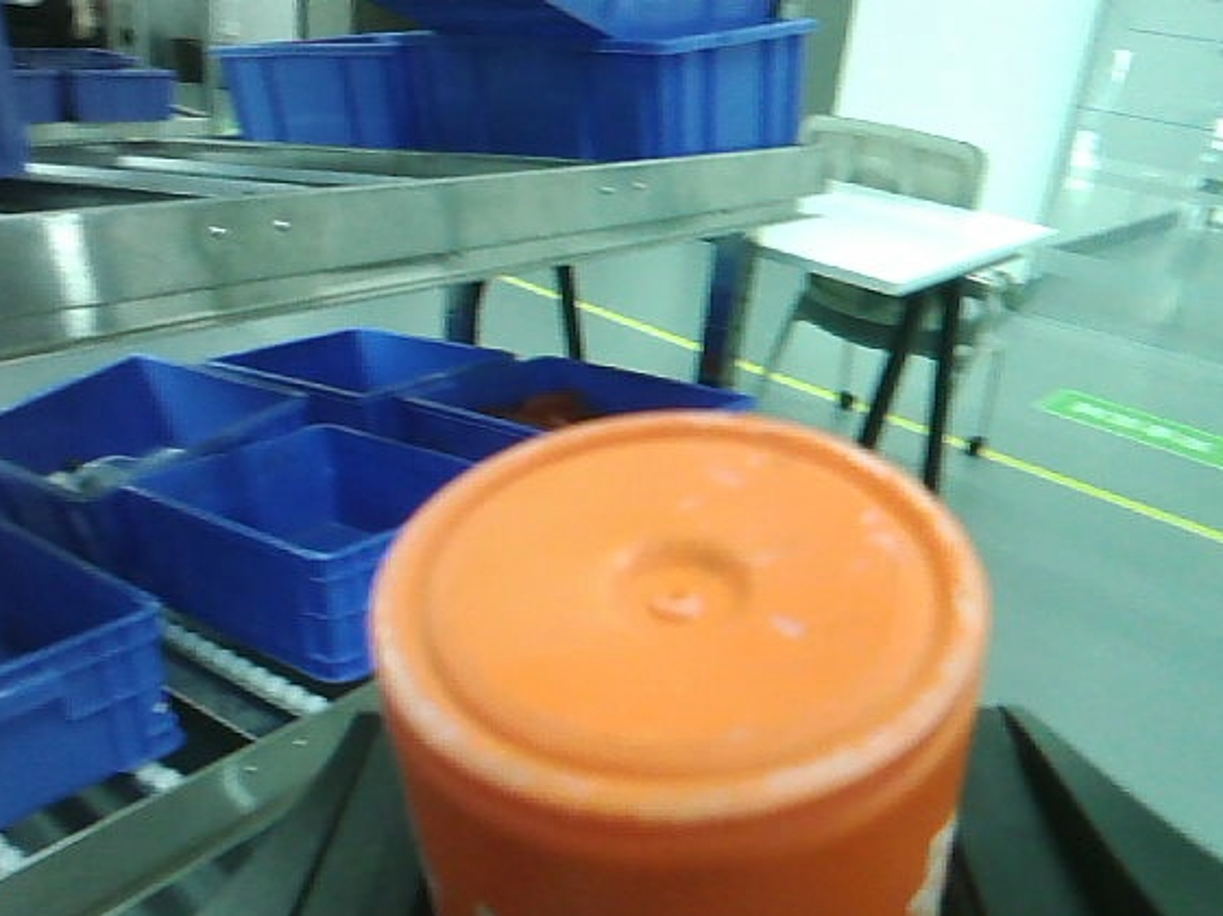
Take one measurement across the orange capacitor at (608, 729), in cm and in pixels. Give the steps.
Real size ≈ 4.2 cm
Opposite edges: (389, 729), (971, 729)
Size in the image = 971 − 389 = 582 px
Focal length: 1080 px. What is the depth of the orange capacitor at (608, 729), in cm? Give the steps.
Depth = focal length × real size / size in the image = 1080 × 4.2 / 582 = 7.8 cm
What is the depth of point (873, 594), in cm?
8.2
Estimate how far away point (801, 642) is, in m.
0.08
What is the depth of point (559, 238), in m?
1.14
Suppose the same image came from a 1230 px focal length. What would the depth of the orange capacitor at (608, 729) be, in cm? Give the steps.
Depth = focal length × real size / size in the image = 1230 × 4.2 / 582 = 8.9 cm
